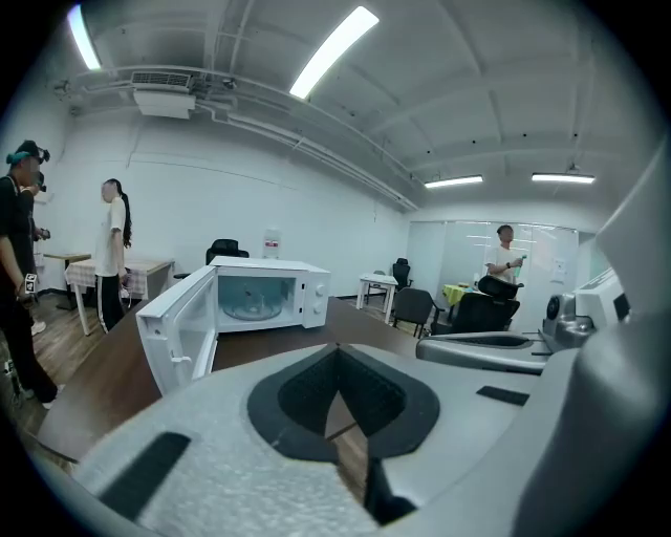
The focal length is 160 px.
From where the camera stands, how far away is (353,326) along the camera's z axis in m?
0.734

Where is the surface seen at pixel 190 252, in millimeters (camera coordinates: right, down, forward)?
(-2111, -214, 1824)

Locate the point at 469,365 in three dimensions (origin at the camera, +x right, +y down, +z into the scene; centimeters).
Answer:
(8.4, 6.2, 7.2)

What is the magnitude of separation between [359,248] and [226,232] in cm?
272.3

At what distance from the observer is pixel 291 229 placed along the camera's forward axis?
2.714 metres

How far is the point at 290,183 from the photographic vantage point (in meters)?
2.577

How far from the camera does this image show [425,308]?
159.2 cm

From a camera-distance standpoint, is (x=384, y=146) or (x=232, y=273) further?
(x=384, y=146)

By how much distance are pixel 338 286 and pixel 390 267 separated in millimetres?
1932

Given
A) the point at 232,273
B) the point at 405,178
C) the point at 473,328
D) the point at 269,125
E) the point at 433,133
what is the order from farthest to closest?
the point at 405,178
the point at 433,133
the point at 269,125
the point at 473,328
the point at 232,273

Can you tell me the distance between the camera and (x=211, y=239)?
78.17 inches

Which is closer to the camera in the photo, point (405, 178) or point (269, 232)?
point (269, 232)

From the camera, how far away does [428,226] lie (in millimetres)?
4004

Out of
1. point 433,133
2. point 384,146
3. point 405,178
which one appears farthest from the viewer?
point 405,178

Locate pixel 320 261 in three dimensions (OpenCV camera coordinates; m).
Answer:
(-0.305, -0.105, 3.143)

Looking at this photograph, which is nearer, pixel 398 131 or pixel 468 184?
pixel 398 131

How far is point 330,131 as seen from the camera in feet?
7.460

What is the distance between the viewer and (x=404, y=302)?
168.2 cm

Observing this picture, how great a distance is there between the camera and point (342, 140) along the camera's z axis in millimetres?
2719

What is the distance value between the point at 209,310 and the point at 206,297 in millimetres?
51

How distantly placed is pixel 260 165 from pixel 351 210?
205.9 centimetres

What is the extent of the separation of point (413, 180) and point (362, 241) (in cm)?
225.9

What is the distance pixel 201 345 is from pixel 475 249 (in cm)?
459.4
